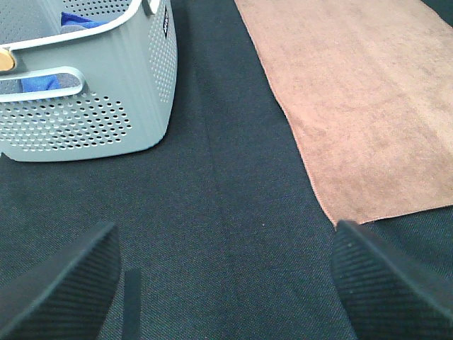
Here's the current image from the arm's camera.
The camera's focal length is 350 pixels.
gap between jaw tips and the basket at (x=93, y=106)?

About 0.336m

